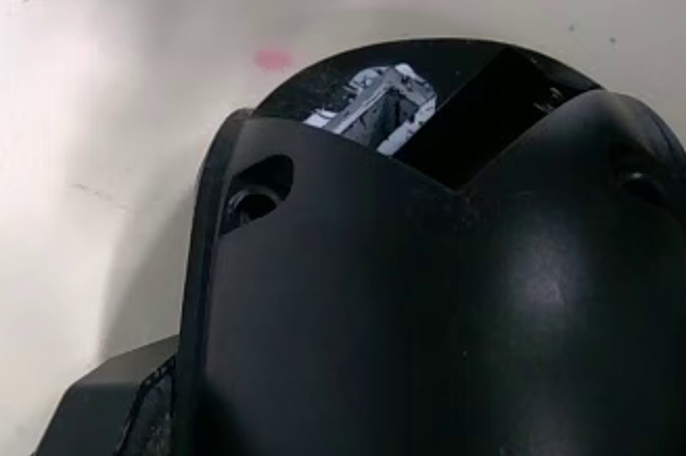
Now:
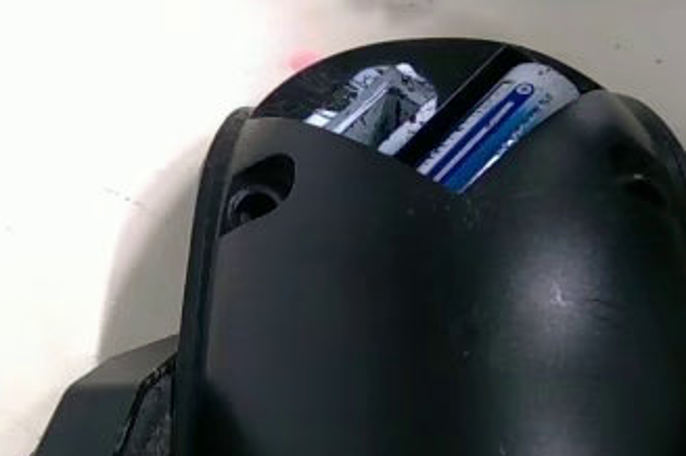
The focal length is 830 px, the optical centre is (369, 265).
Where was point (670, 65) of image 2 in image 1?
[622, 46]
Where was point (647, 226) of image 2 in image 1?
on the gripper
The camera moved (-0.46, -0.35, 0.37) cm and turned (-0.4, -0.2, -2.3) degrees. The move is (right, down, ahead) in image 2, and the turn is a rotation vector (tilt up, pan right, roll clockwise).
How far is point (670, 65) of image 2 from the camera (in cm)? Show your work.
Same point in image 1: (622, 46)
Lens distortion: small
With the camera's turn undone = (622, 46) rotated by (0.4, 0.2, 2.3) degrees = (634, 50)
Shift in x = 634 - 670 = -36 px
Pixels from centre = 634 - 369 = 265 px
Depth = (focal length * move right - pixels from centre * move ahead) / shift = (830 * (-0.46) - 265 * 0.37) / (-36) = (-381.8 - 98.05) / (-36) = -479.85 / (-36) = 13.3 cm
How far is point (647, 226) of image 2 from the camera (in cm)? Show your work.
Same point in image 1: it moves with the camera, so can't triangulate
Depth ≈ 9.0 cm
